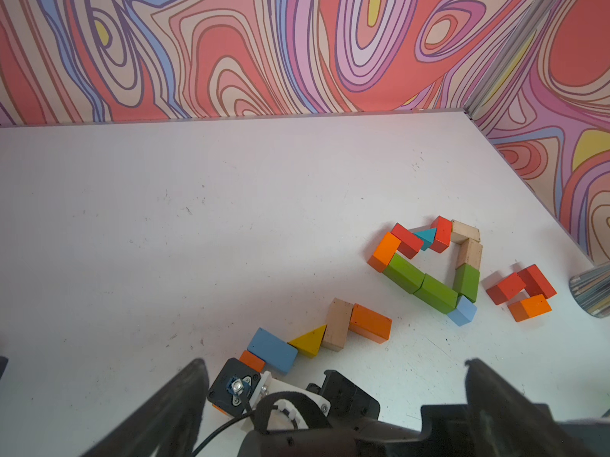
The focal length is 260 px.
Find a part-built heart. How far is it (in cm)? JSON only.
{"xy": [435, 293], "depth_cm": 42.0}
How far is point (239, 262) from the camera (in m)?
0.401
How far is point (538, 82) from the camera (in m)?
0.693
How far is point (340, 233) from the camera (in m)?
0.474
